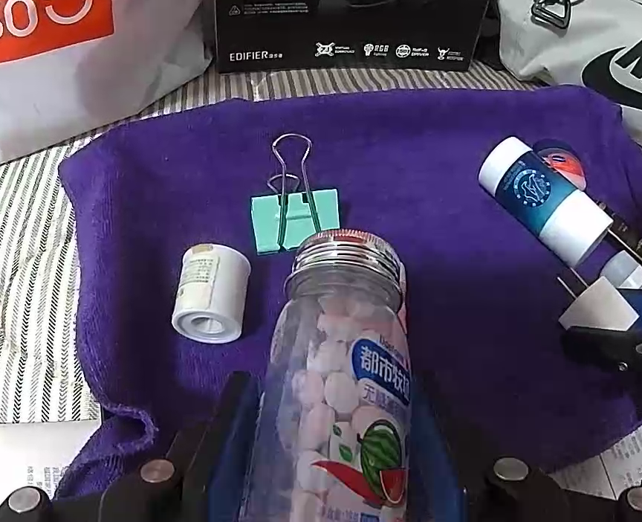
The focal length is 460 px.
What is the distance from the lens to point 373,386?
0.096m

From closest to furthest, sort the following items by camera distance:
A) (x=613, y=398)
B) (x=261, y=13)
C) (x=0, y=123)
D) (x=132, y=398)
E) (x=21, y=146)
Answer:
(x=132, y=398) → (x=613, y=398) → (x=0, y=123) → (x=21, y=146) → (x=261, y=13)

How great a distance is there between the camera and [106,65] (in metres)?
0.228

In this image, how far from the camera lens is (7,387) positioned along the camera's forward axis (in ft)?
0.556

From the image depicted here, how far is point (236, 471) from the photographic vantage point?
8.7 centimetres

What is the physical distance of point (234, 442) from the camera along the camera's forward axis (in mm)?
89

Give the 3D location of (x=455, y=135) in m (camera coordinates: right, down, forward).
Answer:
(0.084, -0.079, 0.271)

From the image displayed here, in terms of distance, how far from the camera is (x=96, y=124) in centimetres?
26.1

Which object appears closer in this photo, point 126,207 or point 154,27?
point 126,207

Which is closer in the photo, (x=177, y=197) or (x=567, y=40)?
(x=177, y=197)

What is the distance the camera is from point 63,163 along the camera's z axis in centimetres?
21.1

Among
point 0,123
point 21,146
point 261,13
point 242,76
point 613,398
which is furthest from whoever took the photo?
point 242,76

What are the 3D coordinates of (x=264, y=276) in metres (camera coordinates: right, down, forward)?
(-0.026, 0.007, 0.209)

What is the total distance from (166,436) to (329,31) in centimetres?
28.8

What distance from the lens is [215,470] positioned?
7.7 cm

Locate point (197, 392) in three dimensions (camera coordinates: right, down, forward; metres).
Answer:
(-0.050, 0.053, 0.173)

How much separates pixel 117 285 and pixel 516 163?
7.99 inches

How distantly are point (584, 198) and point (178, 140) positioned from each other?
0.215 meters

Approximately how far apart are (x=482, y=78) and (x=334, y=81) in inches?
5.27

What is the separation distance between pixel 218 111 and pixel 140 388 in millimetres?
150

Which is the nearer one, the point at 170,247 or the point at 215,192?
the point at 170,247

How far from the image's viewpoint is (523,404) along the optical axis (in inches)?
7.00

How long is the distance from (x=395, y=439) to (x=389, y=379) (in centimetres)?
1.4
